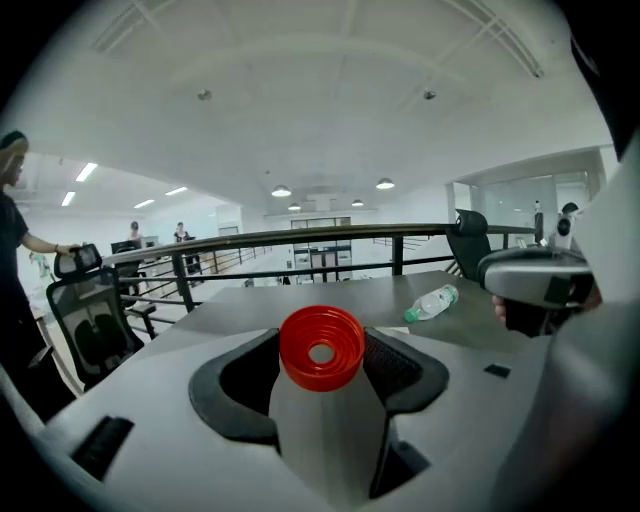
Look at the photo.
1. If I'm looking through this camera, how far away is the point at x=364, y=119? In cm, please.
274.2 cm
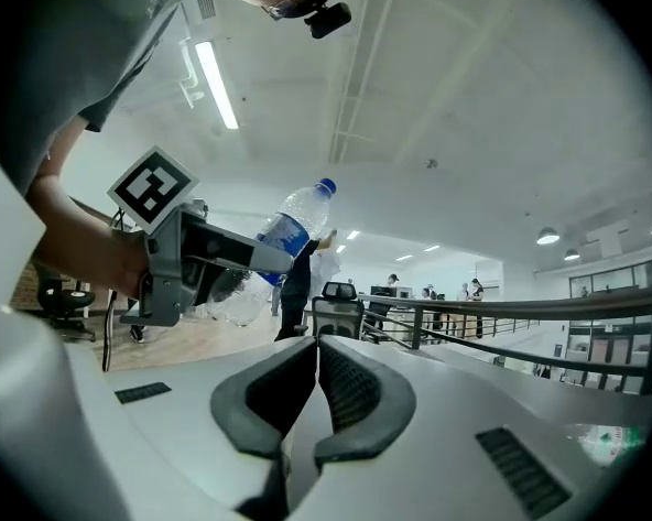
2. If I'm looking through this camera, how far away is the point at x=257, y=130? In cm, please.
222.4 cm
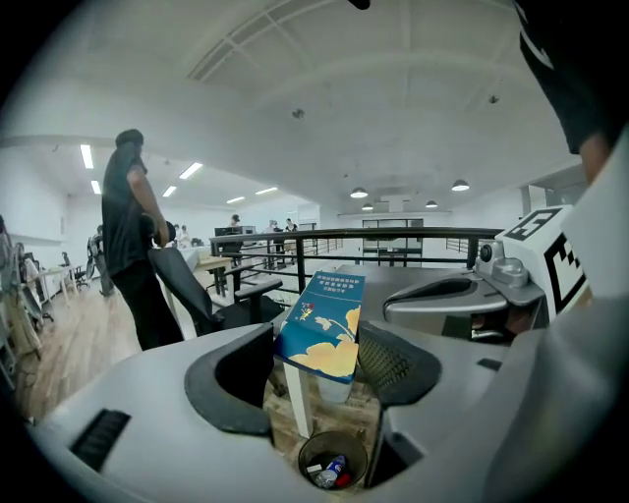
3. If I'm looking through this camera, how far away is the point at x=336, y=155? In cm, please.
392.7 cm
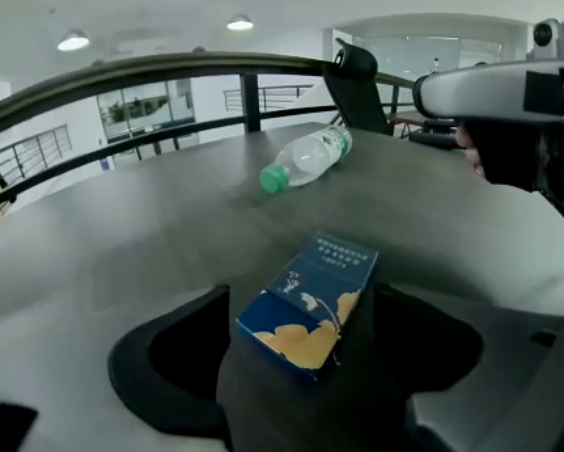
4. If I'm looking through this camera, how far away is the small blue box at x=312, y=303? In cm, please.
11.8 cm
